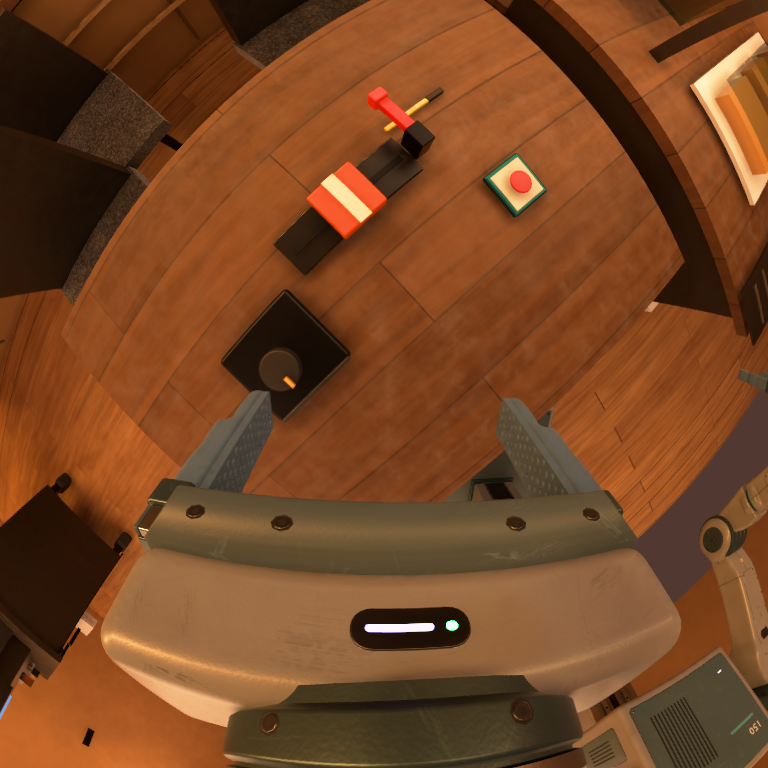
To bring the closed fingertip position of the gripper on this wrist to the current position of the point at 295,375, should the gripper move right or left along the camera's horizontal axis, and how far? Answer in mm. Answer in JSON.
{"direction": "left", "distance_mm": 138}

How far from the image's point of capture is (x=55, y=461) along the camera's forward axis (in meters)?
1.447

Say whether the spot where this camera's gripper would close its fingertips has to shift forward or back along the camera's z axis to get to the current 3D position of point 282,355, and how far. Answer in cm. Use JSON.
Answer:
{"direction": "forward", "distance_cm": 35.1}

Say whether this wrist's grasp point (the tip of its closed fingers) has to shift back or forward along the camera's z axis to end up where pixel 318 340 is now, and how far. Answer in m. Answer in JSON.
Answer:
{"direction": "forward", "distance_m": 0.400}

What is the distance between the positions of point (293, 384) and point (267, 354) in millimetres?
62

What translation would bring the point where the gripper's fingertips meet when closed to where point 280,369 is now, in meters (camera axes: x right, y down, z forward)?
(-0.162, -0.036, 0.357)

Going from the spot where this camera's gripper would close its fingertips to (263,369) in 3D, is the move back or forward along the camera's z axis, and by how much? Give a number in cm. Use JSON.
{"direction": "forward", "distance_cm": 35.6}

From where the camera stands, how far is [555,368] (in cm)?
63.3

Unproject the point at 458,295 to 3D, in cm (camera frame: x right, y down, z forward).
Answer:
(13.0, -15.4, 58.1)

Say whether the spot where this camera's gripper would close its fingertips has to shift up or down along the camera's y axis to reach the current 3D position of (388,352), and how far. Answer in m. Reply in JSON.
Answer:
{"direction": "up", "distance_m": 0.069}

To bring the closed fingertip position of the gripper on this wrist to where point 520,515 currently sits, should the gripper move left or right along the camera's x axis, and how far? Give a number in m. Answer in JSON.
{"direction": "right", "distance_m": 0.030}

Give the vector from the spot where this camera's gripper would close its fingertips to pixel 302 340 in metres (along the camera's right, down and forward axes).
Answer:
(-0.136, -0.086, 0.398)

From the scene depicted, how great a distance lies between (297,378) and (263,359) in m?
0.061

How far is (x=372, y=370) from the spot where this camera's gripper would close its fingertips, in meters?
0.451

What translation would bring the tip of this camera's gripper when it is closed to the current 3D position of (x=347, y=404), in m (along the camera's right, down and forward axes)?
(-0.068, 0.023, 0.466)

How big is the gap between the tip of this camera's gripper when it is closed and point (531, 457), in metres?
0.070

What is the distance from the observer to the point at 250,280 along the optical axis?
0.550 meters

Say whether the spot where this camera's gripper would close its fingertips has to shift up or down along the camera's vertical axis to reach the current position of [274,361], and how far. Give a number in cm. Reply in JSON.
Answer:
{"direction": "up", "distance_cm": 4.9}

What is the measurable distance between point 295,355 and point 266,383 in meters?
0.065

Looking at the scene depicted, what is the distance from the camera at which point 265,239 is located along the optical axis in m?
0.531
